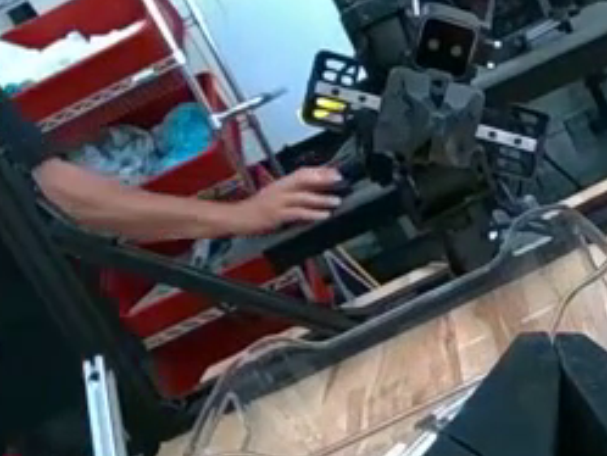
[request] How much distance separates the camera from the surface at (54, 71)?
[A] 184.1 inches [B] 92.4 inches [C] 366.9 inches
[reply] B
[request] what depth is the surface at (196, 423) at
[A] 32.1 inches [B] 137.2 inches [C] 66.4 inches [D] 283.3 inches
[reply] A
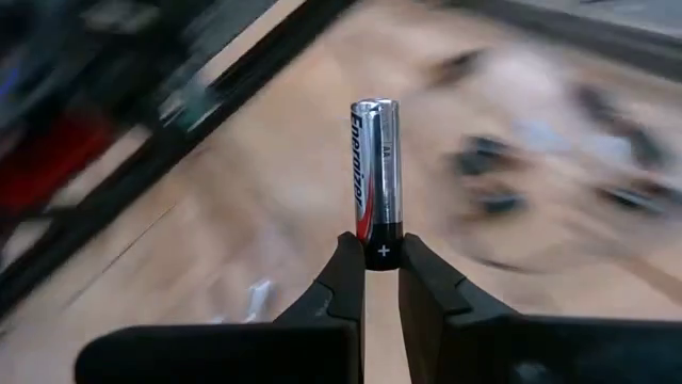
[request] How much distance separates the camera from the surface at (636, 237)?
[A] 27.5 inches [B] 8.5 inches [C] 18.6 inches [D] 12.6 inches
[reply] B
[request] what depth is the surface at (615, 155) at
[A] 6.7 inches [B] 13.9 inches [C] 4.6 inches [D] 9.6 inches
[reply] D
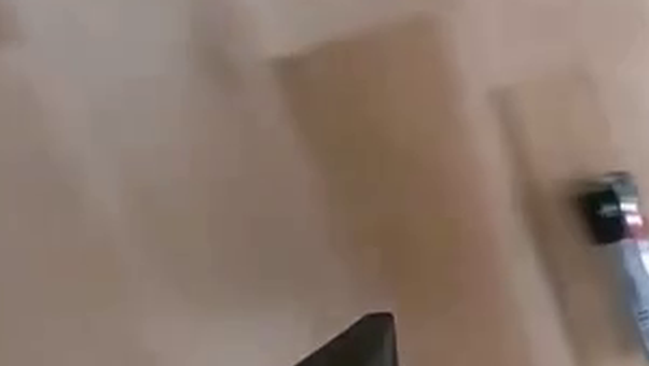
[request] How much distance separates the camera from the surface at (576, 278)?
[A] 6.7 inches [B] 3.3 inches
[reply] A
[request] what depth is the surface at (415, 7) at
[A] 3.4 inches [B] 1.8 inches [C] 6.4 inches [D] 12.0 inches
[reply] C
